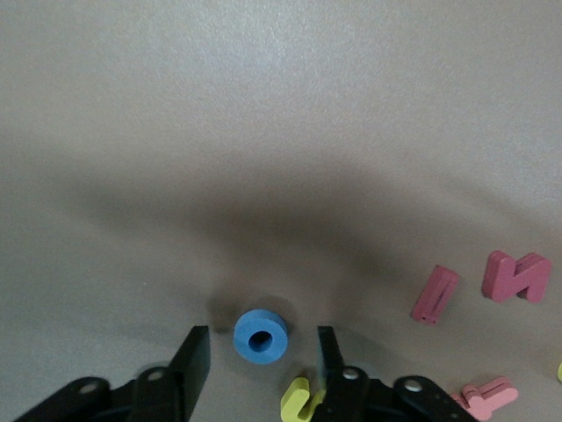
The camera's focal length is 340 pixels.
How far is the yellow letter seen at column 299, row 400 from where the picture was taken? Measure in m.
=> Roughly 0.165 m
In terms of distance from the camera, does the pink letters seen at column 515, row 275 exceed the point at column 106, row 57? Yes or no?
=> Yes
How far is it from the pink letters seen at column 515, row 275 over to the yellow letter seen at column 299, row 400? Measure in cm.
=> Roughly 11.6 cm
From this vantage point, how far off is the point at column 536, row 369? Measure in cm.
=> Roughly 17.2 cm
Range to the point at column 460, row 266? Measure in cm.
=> Roughly 15.4 cm
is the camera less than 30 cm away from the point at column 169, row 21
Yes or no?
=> Yes
